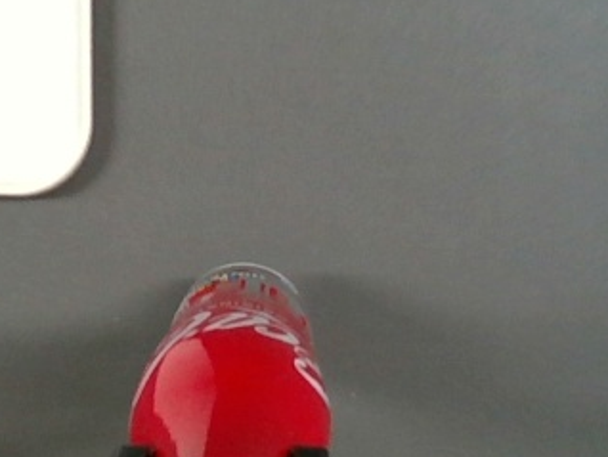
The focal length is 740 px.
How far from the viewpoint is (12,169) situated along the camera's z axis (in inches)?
13.17

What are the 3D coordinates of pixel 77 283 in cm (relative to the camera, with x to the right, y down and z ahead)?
(-10.8, 2.6, 34.4)

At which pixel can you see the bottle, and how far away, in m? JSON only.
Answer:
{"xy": [232, 389], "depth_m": 0.162}

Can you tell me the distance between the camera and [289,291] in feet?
0.866

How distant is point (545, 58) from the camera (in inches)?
13.46

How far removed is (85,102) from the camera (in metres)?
0.333

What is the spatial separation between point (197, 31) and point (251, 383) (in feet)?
0.697

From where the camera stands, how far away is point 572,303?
355 millimetres

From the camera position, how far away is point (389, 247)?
348 millimetres

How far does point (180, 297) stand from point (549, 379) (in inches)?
7.11

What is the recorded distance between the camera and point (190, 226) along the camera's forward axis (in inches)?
13.51

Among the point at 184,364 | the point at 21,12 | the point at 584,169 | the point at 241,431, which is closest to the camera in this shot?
the point at 241,431

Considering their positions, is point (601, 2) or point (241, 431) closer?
point (241, 431)

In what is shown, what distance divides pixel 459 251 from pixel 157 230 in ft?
0.465

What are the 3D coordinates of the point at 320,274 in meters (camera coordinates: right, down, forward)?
(0.007, 0.022, 0.348)

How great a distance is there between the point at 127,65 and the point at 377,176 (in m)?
0.126

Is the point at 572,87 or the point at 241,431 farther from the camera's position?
the point at 572,87

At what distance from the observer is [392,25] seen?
0.337 meters
